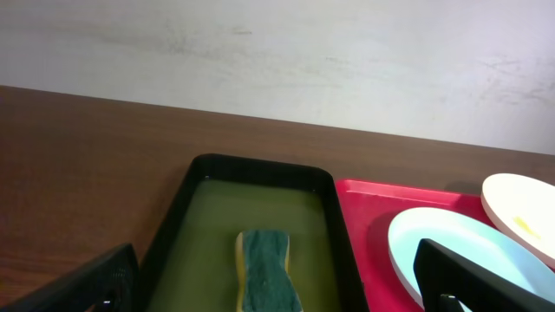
Reading the picture downward from its upper edge, which comes last, the shallow pale liquid near (234,207) or the sponge near (269,295)?

the sponge

With y measured upward from the image's bottom edge, is the y of the sponge near (269,295) greater than the y of the shallow pale liquid near (234,207)?

no

